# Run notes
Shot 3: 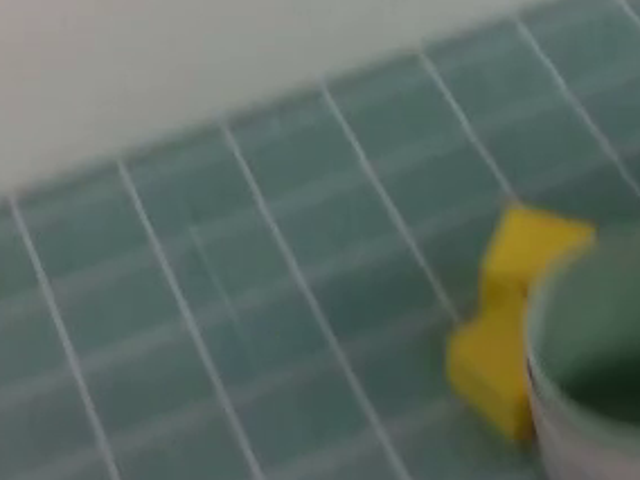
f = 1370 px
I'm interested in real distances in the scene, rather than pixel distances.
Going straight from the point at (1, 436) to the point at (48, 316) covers 2.3 in.
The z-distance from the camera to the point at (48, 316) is 23.1 in.
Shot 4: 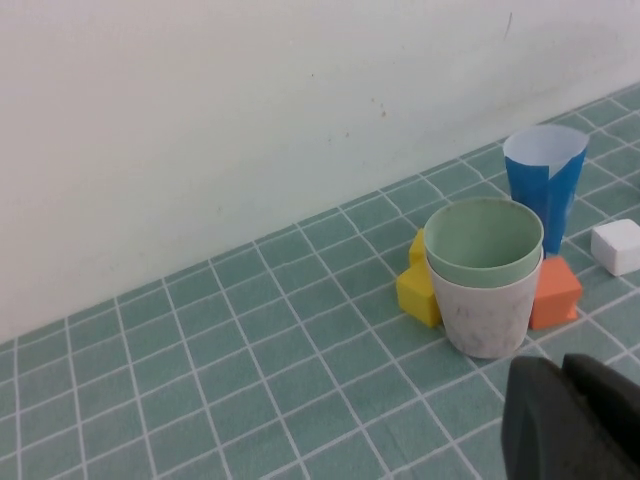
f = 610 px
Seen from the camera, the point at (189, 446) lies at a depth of 18.1 in.
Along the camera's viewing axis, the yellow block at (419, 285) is 19.5 in out.
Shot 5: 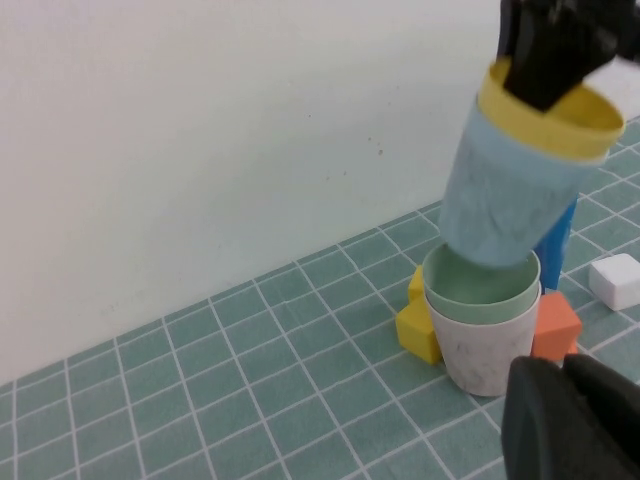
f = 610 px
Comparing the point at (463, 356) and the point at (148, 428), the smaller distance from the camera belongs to the point at (463, 356).
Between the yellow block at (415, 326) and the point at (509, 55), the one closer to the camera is the point at (509, 55).
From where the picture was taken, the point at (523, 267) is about 17.3 in away.
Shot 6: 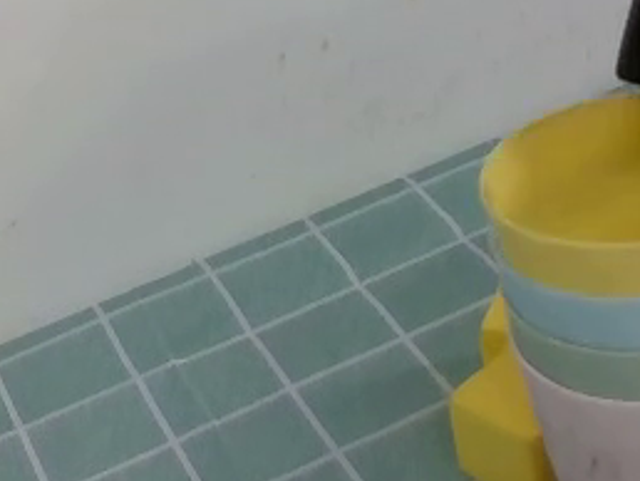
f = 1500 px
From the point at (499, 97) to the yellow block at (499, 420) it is 9.5 in.
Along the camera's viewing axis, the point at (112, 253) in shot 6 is 25.6 in out.
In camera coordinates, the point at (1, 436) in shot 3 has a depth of 21.8 in.
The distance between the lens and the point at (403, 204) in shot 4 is 25.9 in.
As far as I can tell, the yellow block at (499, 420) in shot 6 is 19.5 in from the camera.
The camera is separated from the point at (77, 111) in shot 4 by 20.5 in.
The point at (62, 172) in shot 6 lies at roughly 24.5 in from the camera.
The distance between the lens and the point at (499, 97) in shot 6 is 27.6 in.
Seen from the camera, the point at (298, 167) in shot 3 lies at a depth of 24.6 in.
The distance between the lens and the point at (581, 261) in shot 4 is 21.1 in.
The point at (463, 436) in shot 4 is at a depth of 16.6 in.
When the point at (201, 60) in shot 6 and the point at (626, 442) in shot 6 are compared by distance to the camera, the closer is the point at (626, 442) in shot 6.
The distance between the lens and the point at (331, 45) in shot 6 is 25.5 in.
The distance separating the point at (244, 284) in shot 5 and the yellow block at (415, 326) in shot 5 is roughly 9.0 in.
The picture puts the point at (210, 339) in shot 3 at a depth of 22.5 in.
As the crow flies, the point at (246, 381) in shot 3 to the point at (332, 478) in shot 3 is 2.3 in.
